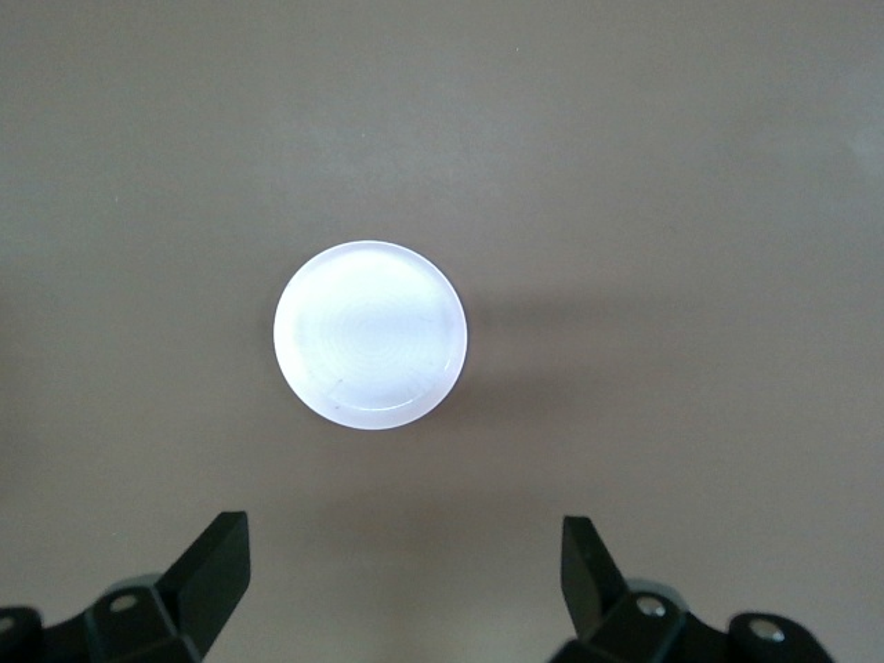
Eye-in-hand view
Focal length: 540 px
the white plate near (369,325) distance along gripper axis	36.5cm
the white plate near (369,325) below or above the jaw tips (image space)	Above
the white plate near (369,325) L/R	Left
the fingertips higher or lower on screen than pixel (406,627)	Higher
